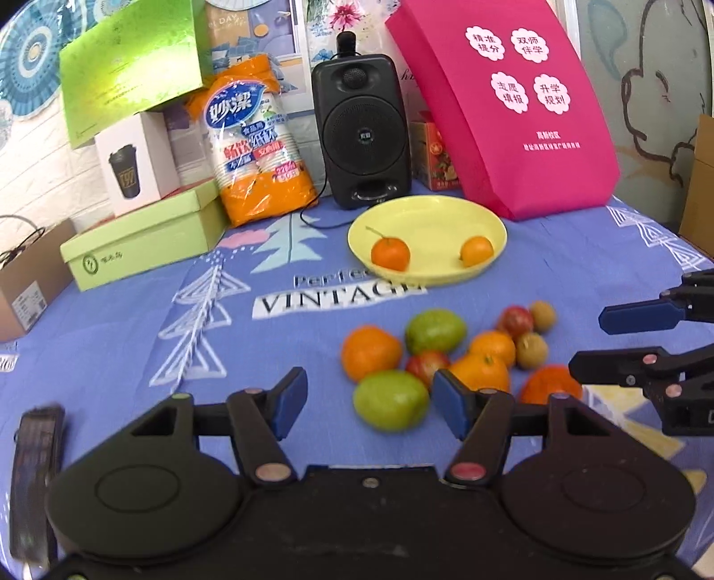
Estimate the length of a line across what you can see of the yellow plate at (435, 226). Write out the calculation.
Physical size ≈ 18.1 cm
Edges: (347, 240), (506, 240)
Apparent size = 506 - 347 = 159 px
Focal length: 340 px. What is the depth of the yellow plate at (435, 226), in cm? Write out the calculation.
Depth = focal length × physical size / apparent size = 340 × 18.1 / 159 = 38.7 cm
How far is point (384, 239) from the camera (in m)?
0.344
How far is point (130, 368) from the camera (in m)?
0.263
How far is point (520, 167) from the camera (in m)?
0.397
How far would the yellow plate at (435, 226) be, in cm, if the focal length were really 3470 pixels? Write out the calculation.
Depth = focal length × physical size / apparent size = 3470 × 18.1 / 159 = 395.0 cm
